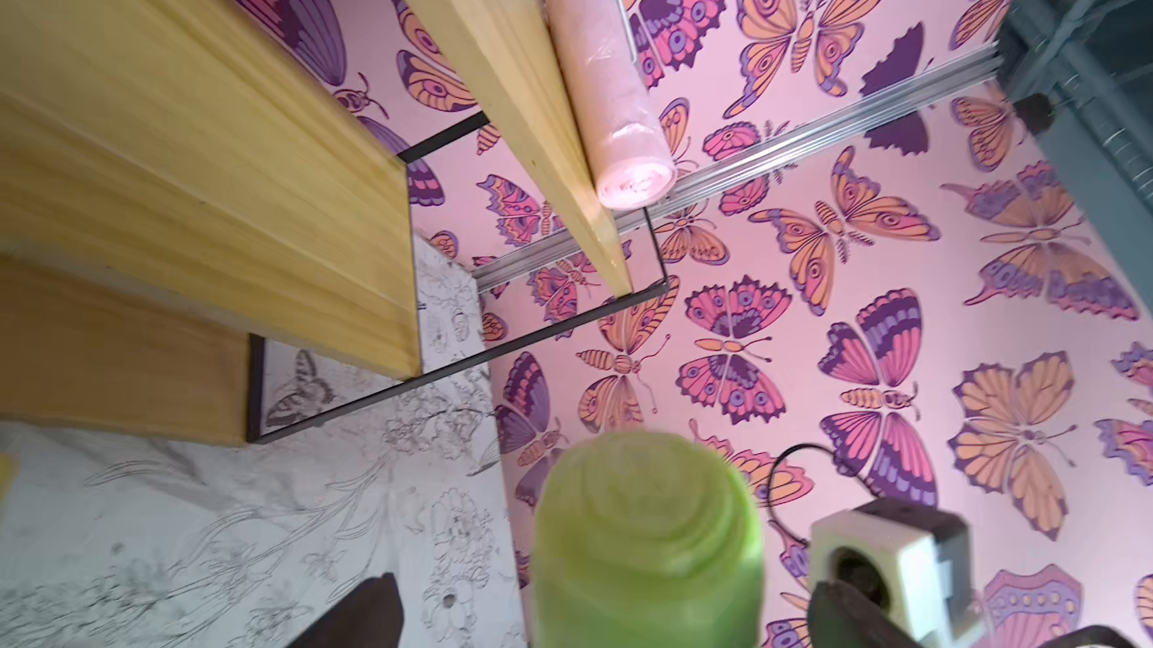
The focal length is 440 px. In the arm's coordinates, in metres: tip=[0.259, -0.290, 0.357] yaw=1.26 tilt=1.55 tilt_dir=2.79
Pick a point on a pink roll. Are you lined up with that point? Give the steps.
Pink roll: at (622, 133)
Going straight down, the gripper lands at: (608, 605)
Error right in the image ≈ -0.062 m (measured parallel to the ground, though from here the point appears right of the landing spot)
Error up in the image ≈ 0.220 m
Image right, in the arm's axes = (cos(yaw), sin(yaw)) = (cos(1.26), sin(1.26)) = (0.306, 0.952)
Image up, in the arm's axes = (-sin(yaw), cos(yaw)) = (-0.952, 0.306)
Move = error right × image right + error up × image up = -0.062 × (0.306, 0.952) + 0.220 × (-0.952, 0.306) = (-0.228, 0.008) m
New position = tip + move = (0.259, -0.290) + (-0.228, 0.008) = (0.031, -0.282) m
Length of the move = √((-0.228)² + 0.008²) = 0.228 m
Lined up (within 0.02 m)? 0.228 ≥ 0.02, so no
